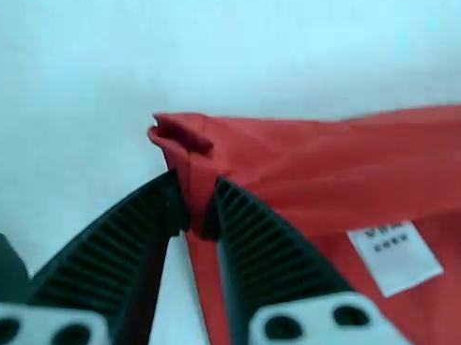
(1) Width of the white label at (392, 253) please.
Solution: 27 mm
(2) What distance separates the white label at (392, 253) from the camera?
Solution: 188 mm
